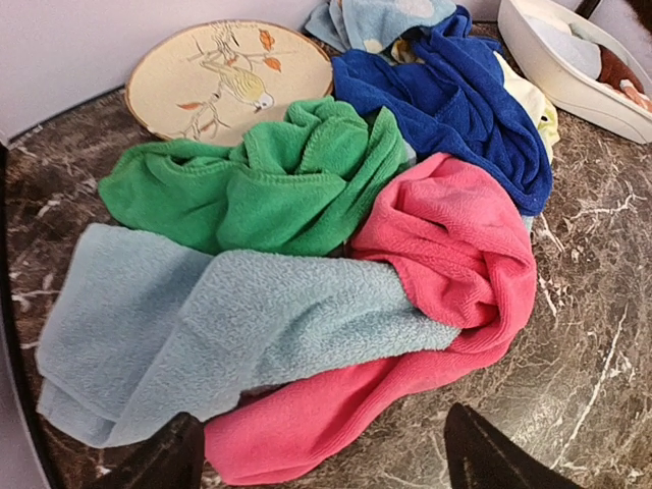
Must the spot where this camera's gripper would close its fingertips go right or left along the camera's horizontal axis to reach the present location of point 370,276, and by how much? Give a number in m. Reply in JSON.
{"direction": "right", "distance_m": 0.026}

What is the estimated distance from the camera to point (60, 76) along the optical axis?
28.0 cm

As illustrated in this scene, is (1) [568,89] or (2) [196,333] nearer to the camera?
(2) [196,333]

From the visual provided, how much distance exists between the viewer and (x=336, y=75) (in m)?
0.292

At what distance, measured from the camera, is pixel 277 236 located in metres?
0.218

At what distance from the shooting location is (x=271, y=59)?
33.2 centimetres

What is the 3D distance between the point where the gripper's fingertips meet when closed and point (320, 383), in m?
0.099

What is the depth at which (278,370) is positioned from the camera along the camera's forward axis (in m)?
0.182

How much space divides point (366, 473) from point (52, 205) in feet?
1.081

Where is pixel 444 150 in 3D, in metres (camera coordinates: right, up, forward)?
(0.103, 0.077, 0.264)

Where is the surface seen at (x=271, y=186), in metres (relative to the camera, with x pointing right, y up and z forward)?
(-0.027, 0.034, 0.202)

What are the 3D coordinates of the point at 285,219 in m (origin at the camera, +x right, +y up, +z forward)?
(-0.020, 0.016, 0.216)

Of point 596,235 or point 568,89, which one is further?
point 568,89

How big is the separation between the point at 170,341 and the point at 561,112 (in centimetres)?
54.8

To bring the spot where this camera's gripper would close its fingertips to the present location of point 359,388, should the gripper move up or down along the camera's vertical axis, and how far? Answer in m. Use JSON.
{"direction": "down", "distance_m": 0.032}

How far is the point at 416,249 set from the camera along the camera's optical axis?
0.198m

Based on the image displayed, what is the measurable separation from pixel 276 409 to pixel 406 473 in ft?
0.353

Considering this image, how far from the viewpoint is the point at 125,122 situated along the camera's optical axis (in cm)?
29.0

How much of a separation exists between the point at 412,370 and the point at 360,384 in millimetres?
33

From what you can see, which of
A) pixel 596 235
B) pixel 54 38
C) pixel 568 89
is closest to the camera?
pixel 54 38

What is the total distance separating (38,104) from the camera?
28.7cm

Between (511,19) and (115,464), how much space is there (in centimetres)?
68.1

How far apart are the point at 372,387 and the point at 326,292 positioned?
0.221 feet

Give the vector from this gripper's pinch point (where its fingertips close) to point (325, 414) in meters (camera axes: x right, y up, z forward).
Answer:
(0.002, -0.046, 0.099)

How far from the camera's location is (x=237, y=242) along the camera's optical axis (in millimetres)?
217

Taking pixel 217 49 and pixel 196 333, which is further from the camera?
pixel 217 49

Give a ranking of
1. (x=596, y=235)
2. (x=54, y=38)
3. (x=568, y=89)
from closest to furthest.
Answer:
(x=54, y=38) → (x=596, y=235) → (x=568, y=89)
